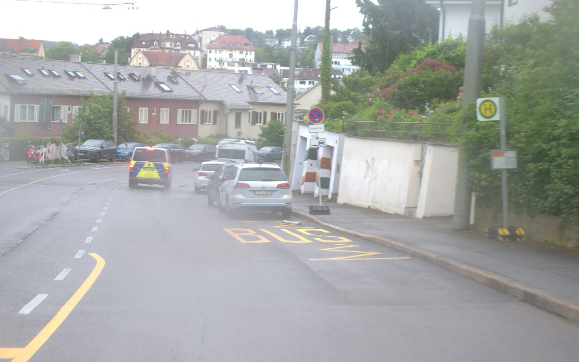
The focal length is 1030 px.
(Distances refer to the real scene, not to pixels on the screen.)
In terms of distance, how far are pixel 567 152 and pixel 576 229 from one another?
122 centimetres

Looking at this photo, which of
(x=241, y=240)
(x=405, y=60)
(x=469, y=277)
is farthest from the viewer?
(x=405, y=60)

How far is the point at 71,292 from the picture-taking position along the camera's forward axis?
1228 cm

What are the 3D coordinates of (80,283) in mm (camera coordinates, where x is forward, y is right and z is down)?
(13183, -2640, 1343)

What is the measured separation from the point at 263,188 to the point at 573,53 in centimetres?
1160

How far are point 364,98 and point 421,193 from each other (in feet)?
61.5

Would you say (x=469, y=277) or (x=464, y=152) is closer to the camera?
(x=469, y=277)

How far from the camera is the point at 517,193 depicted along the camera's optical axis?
1904cm

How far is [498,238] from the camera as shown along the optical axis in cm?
1843

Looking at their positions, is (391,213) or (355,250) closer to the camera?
(355,250)

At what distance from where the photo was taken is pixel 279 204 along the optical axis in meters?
27.0

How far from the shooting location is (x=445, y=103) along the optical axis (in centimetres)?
3185

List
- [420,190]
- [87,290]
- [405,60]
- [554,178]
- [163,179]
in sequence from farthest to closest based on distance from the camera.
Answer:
[405,60]
[163,179]
[420,190]
[554,178]
[87,290]

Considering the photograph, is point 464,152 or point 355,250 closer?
point 355,250

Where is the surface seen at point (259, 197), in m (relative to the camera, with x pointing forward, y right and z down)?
(27.03, -0.73, 0.52)

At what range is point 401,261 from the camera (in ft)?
53.2

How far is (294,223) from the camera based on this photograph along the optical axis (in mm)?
25082

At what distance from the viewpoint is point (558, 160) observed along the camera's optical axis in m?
17.0

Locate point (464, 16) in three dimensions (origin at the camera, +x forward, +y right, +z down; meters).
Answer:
(51.38, 8.81, -7.96)

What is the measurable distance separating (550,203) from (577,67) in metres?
2.31

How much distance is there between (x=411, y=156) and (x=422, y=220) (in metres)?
3.42

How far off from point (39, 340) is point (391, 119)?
2196 cm

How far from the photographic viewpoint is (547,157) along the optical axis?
1745 cm
